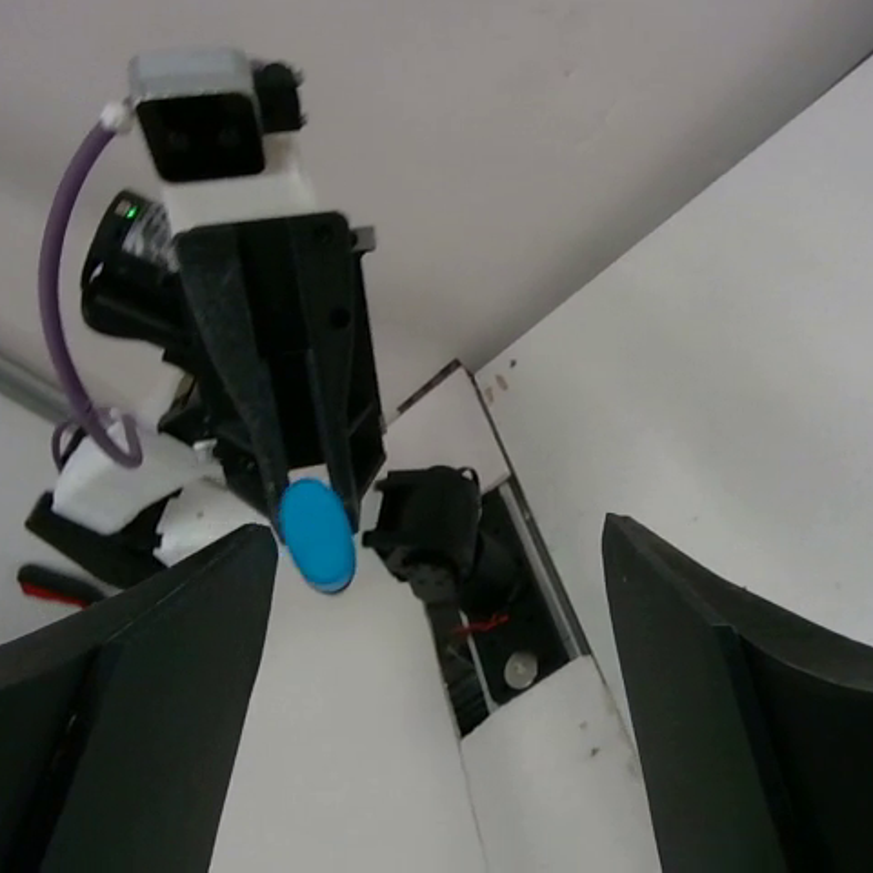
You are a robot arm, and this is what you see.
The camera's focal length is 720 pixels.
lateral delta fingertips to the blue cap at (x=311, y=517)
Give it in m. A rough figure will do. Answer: Roughly 0.03 meters left for the blue cap at (x=311, y=517).
